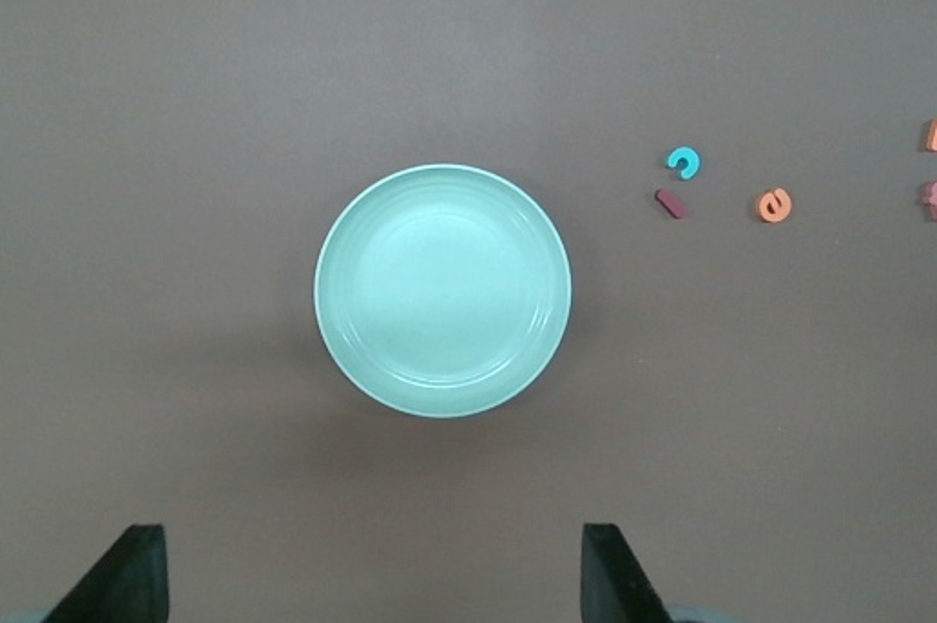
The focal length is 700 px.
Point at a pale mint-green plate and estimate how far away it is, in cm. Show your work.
Pixel: (441, 276)
Edges: (316, 291), (569, 291)
Apparent size = 569 - 316 = 253 px
Real size: about 19.5 cm
Distance from the camera = focal length * real size / apparent size = 700 * 19.5 / 253 = 54.0 cm
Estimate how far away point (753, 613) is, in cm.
60.9
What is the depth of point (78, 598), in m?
0.119
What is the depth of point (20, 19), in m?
0.529
